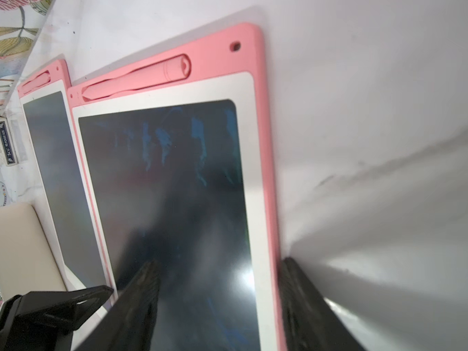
How far does the pink stylus near <170, 70> sit to either side of the jaws (cm)?
Left 2.3 cm.

How far does the tablet near <42, 99> sit to either side of the jaws (cm)?
Left 19.5 cm.

How much approach distance remains between the fingertips and the pink stylus near <170, 70> (cm)?
4.6 cm.

If I'm looking through this camera, how far away is the tablet near <42, 99> (cm)?
25.1 cm.

how far is the tablet near <42, 99> off the gripper line vertically in the hand cam
[cm]
Up 2.0 cm.

